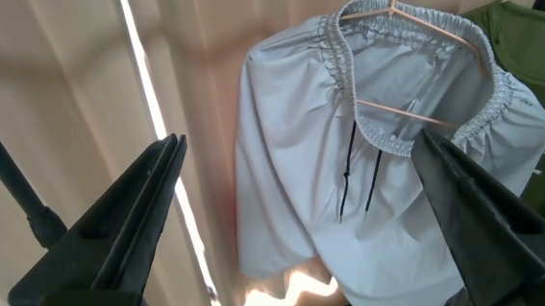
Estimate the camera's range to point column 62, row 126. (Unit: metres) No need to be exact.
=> 0.54 m.
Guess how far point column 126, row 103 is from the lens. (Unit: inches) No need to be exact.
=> 20 in.
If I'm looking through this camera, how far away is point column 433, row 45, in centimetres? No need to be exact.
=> 39 cm.
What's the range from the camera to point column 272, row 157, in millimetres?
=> 565 mm.
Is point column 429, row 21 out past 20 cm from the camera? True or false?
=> True.
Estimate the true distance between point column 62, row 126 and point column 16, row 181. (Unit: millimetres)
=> 219 mm.
